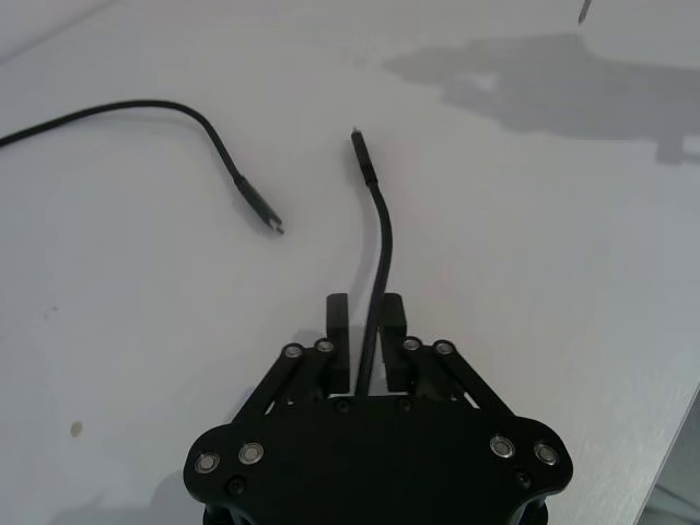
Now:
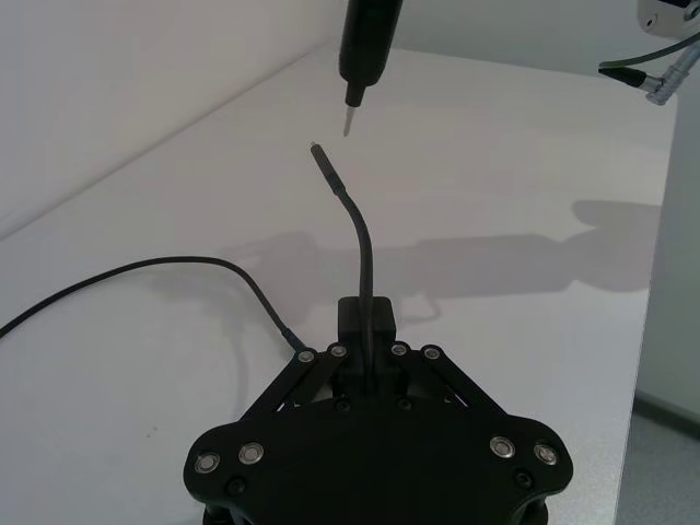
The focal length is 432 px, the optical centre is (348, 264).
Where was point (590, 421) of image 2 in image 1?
[639, 373]
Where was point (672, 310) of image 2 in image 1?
out of view
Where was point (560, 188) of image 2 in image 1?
[679, 37]
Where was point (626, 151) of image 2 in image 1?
out of view
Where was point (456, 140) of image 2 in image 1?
out of view
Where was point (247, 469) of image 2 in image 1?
on the gripper
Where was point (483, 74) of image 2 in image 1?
out of view
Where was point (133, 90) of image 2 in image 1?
out of view
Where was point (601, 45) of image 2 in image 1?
out of view
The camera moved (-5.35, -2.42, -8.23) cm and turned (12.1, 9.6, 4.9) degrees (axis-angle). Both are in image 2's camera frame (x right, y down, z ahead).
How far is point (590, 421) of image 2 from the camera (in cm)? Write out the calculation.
In image 1: (639, 373)
Lens distortion: small
Without the rotation = (639, 373) rotated by (-12.1, -9.6, -4.9) degrees = (571, 439)
Parallax in x = 571 − 590 = -19 px
Pixels from centre = 571 − 348 = 223 px
Depth = (focal length × move right − pixels from centre × move ahead) ÷ parallax = (432 × (-5.35) − 223 × (-8.23)) ÷ (-19) = (-2311.2 − (-1835.29)) ÷ (-19) = -475.91 ÷ (-19) = 25.0 cm
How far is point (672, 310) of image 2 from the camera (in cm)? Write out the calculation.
In image 1: out of view, so can't triangulate
Depth by eye ≈ 81.1 cm
